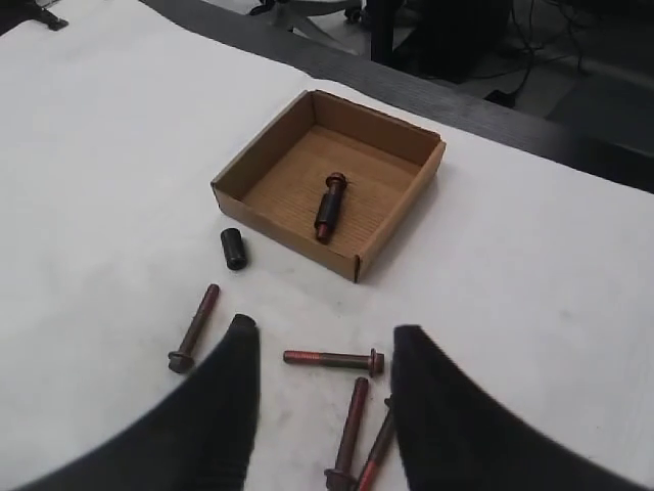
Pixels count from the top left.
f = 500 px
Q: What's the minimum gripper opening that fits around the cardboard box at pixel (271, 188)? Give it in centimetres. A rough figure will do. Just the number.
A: 16
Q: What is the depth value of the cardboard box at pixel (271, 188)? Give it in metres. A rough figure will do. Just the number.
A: 0.48
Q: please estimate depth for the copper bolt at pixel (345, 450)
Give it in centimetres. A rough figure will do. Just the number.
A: 32
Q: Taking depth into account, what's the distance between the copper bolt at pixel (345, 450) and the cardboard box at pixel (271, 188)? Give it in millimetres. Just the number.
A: 243
